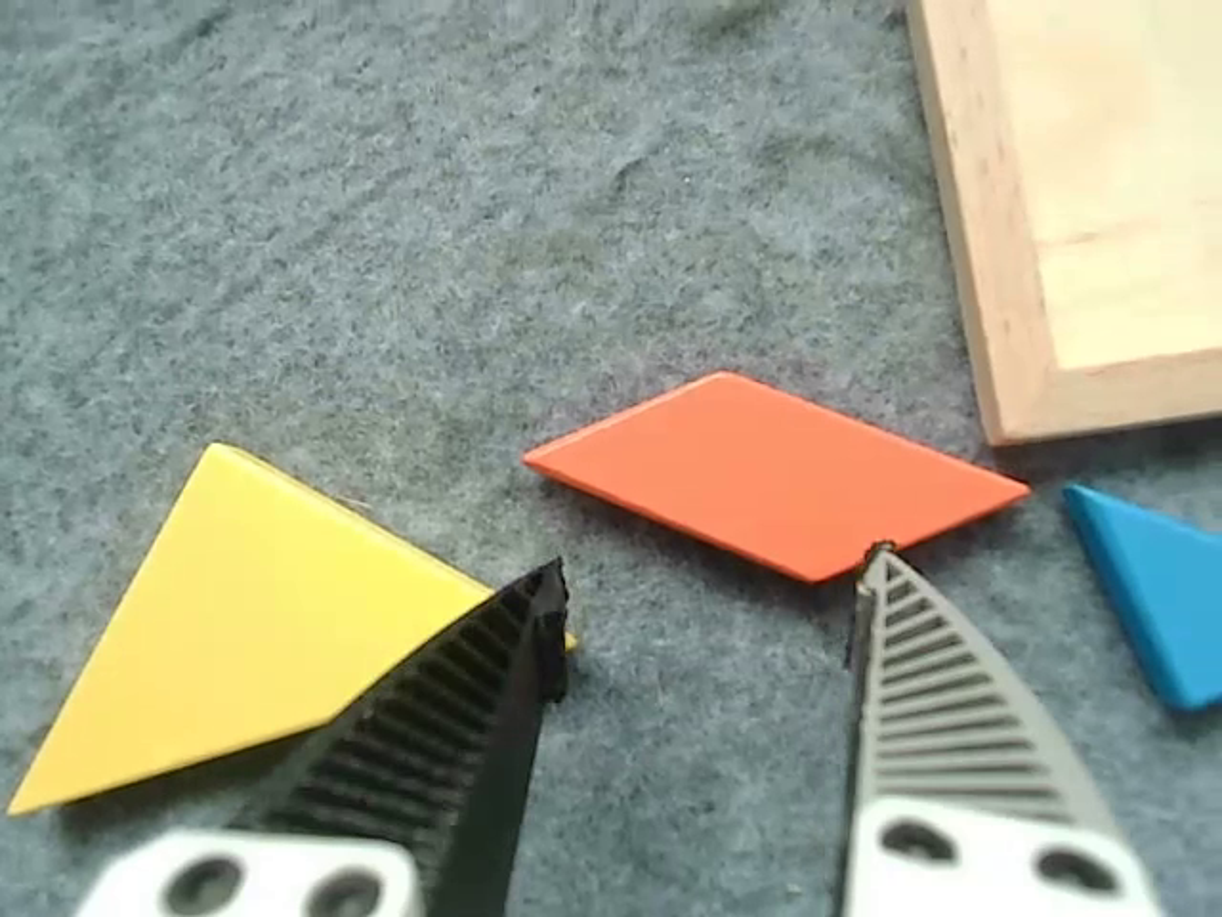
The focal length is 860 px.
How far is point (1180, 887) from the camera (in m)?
0.12
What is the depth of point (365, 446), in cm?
14.5
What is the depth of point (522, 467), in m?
0.14
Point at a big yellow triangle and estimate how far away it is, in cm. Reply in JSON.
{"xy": [247, 633], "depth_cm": 13.3}
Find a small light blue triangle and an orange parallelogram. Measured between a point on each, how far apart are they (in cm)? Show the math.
Small light blue triangle: pixel (1154, 581), depth ≈ 11.9 cm
Orange parallelogram: pixel (776, 469), depth ≈ 12.8 cm
Offset across the image ≈ 5.3 cm
Depth offset = 12.8 − 11.9 = 0.9 cm
Distance = √(offset across the image² + depth offset²) = √(5.3² + 0.9²) = 5.4 cm
